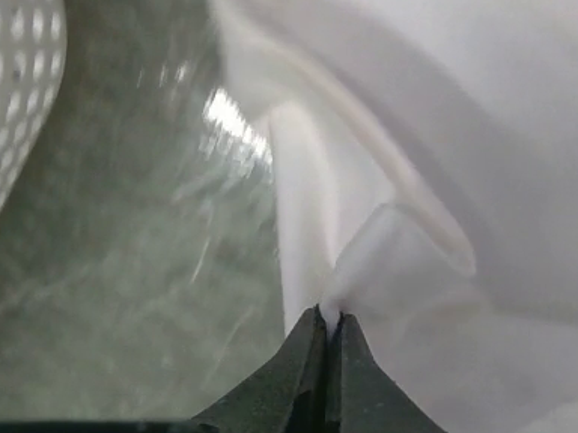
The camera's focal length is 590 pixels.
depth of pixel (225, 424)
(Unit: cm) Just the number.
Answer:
7.8
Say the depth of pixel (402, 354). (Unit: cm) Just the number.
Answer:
21.7
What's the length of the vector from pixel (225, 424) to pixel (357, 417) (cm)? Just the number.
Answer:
1.8
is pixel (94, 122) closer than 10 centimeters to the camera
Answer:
nope
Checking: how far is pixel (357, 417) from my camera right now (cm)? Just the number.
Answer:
8.0
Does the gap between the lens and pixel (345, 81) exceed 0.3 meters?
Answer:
nope
